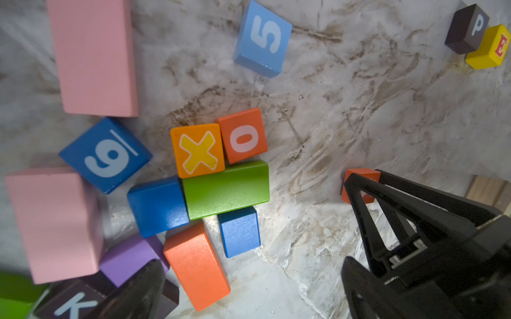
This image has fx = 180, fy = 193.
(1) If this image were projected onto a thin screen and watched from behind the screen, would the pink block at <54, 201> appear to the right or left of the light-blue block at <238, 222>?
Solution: right
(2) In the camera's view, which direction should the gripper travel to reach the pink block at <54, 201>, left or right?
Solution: left
